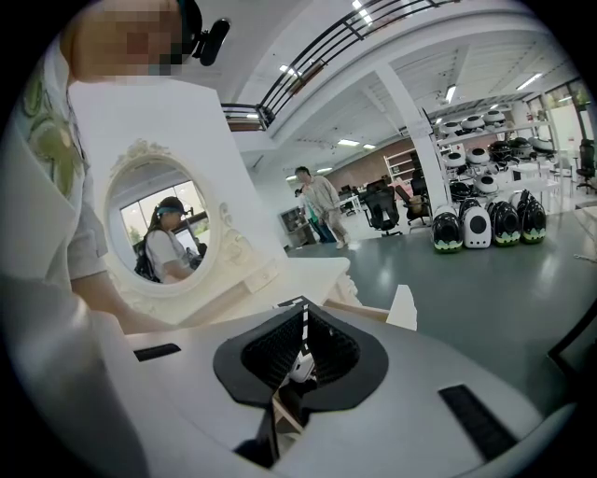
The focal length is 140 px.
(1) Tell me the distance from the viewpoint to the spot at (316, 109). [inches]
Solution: 67.0
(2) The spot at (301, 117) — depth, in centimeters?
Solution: 189.3
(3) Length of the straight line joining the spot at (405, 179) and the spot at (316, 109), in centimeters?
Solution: 428.6
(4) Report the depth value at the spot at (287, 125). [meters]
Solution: 2.118
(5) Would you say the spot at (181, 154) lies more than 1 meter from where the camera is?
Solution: No.
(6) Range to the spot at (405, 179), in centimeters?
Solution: 420.2
